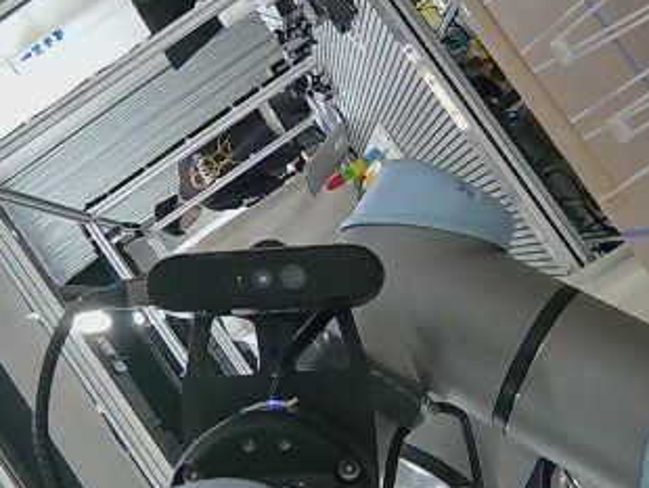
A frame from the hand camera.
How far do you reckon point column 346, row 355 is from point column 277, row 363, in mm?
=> 29 millimetres
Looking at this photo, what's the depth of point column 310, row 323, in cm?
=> 37.3 centimetres
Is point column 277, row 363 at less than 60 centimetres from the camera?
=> yes
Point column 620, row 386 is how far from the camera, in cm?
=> 40.8 centimetres
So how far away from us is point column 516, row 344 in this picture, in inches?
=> 16.9 inches
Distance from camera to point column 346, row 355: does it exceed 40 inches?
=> no
